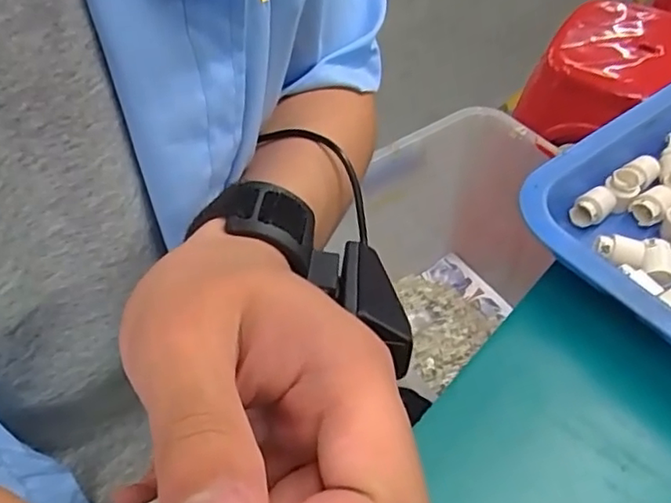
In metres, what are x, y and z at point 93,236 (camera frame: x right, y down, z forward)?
(-0.093, -0.006, 0.234)

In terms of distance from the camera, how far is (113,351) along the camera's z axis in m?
0.269

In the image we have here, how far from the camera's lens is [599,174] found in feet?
1.434

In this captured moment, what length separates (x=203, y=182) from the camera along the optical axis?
0.832ft

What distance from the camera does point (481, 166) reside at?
46.09 inches

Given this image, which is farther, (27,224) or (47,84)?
(27,224)

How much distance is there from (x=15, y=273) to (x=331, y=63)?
21.4 centimetres

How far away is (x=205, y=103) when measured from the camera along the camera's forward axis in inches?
9.48

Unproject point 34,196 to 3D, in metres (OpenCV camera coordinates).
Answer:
(-0.108, -0.020, 0.217)

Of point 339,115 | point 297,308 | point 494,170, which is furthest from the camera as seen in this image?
point 494,170

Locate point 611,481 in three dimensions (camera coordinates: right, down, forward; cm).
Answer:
(13.9, 11.6, 31.4)

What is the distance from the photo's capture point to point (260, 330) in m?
0.152

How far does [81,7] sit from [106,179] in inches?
2.31

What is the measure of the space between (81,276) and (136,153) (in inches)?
2.21

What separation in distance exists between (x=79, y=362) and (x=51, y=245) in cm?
6.2

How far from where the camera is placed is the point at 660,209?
0.409 meters

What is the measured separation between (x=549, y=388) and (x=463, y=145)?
35.65 inches

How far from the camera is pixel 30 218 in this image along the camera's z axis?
22.0 cm

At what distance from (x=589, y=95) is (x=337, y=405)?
1.144 m

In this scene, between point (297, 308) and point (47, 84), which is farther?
point (47, 84)

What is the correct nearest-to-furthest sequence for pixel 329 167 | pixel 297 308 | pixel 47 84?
pixel 297 308 < pixel 47 84 < pixel 329 167

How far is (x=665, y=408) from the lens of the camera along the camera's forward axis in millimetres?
352
